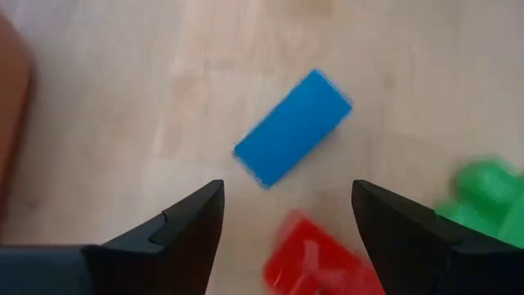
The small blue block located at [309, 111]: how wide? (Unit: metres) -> The real width of the small blue block located at [309, 111] is roughly 0.028 metres.
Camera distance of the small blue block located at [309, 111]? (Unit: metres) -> In camera coordinates, the small blue block located at [309, 111] has a depth of 0.138 metres.
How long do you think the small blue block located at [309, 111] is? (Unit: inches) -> The length of the small blue block located at [309, 111] is about 2.4 inches.
